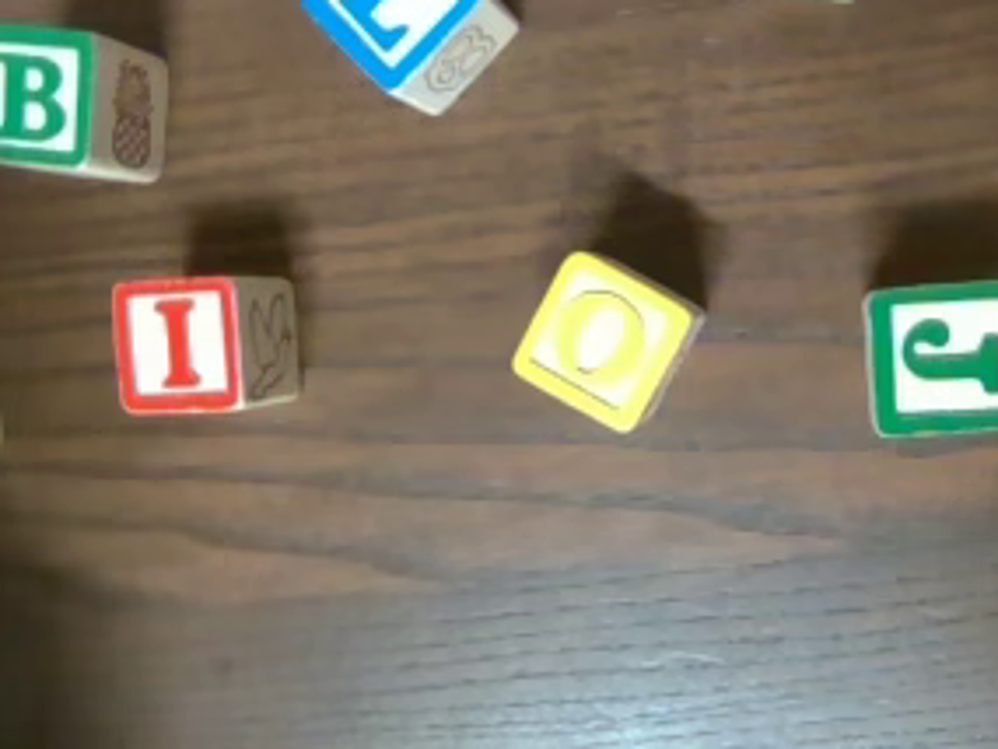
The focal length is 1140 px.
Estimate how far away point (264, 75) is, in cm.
27.3
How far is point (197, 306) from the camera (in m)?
0.250
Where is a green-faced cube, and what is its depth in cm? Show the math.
Location: (947, 386)
Endpoints: (941, 284), (950, 431)
Span in pixels = √((950 - 941)² + (431 - 284)²) = 147 px
Actual span ≈ 3.0 cm
Depth = focal length × actual span / span in pixels = 1140 × 3.0 / 147 = 23.3 cm
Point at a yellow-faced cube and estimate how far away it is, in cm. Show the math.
Location: (614, 327)
Endpoints: (573, 408), (639, 276)
Span in pixels = √((639 - 573)² + (408 - 276)²) = 148 px
Actual span ≈ 3.1 cm
Depth = focal length × actual span / span in pixels = 1140 × 3.1 / 148 = 23.9 cm
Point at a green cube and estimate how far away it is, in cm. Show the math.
Location: (68, 92)
Endpoints: (62, 171), (74, 32)
Span in pixels = √((74 - 62)² + (171 - 32)²) = 140 px
Actual span ≈ 3.0 cm
Depth = focal length × actual span / span in pixels = 1140 × 3.0 / 140 = 24.4 cm
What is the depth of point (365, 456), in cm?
28.0
